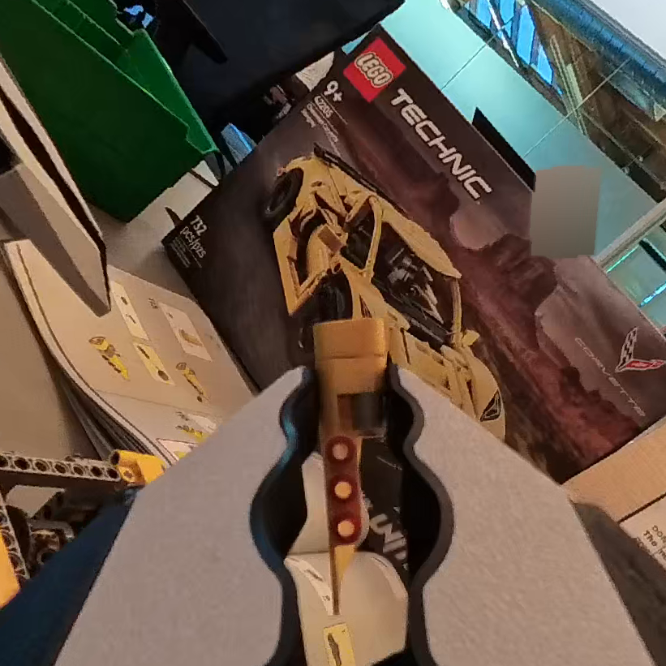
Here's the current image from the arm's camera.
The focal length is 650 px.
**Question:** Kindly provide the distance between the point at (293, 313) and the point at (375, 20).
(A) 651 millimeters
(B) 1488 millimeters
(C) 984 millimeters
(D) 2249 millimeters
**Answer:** C

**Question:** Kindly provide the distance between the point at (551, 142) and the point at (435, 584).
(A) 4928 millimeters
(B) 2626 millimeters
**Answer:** A

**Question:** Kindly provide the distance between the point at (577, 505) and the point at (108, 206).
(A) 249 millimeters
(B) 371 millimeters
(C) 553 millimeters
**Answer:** C

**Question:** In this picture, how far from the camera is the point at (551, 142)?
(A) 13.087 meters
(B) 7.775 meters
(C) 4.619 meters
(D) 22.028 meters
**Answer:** C

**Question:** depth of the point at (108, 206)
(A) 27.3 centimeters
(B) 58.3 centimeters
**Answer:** B

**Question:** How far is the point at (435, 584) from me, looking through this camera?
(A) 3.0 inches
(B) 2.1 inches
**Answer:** A

